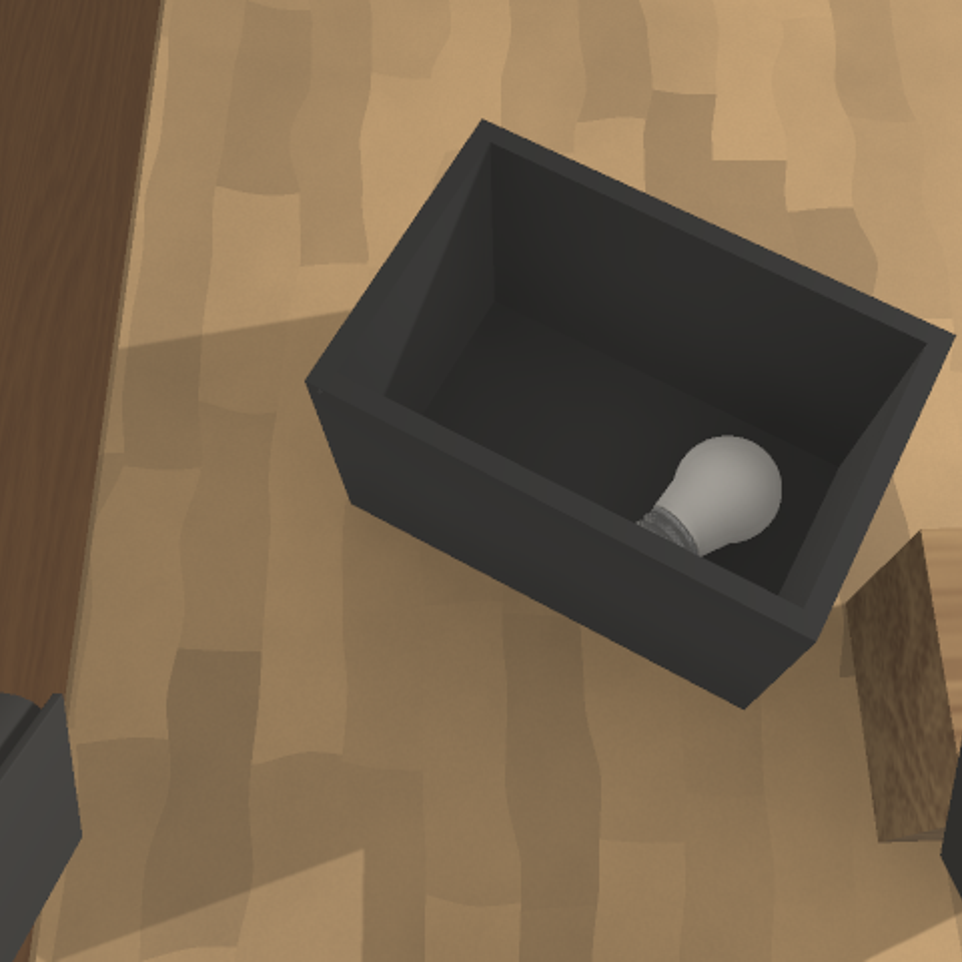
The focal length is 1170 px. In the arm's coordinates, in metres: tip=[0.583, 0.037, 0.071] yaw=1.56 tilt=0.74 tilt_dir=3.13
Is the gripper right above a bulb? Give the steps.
Bulb: pixel (718, 496)
Going straight down, the gripper lands at: (513, 845)
Error right in the image ≈ 0.039 m
Error up in the image ≈ 0.066 m
Image right, in the arm's axes = (cos(yaw), sin(yaw)) = (cos(1.56), sin(1.56)) = (0.011, 1.000)
Image up, in the arm's axes = (-sin(yaw), cos(yaw)) = (-1.000, 0.011)
Move = error right · image right + error up · image up = 0.039 · (0.011, 1.000) + 0.066 · (-1.000, 0.011) = (-0.066, 0.040) m
New position = tip + move = (0.583, 0.037) + (-0.066, 0.040) = (0.517, 0.077) m
Length of the move = √((-0.066)² + 0.040²) = 0.077 m
Lined up (within 0.02 m)? 0.077 ≥ 0.02, so no
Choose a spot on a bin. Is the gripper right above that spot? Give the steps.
Bin: pixel (608, 401)
Going straight down, the gripper lands at: (513, 845)
Error right in the image ≈ 0.019 m
Error up in the image ≈ 0.096 m
Image right, in the arm's axes = (cos(yaw), sin(yaw)) = (cos(1.56), sin(1.56)) = (0.011, 1.000)
Image up, in the arm's axes = (-sin(yaw), cos(yaw)) = (-1.000, 0.011)
Move = error right · image right + error up · image up = 0.019 · (0.011, 1.000) + 0.096 · (-1.000, 0.011) = (-0.096, 0.020) m
New position = tip + move = (0.583, 0.037) + (-0.096, 0.020) = (0.487, 0.057) m
Length of the move = √((-0.096)² + 0.020²) = 0.098 m
Lined up (within 0.02 m)? 0.098 ≥ 0.02, so no
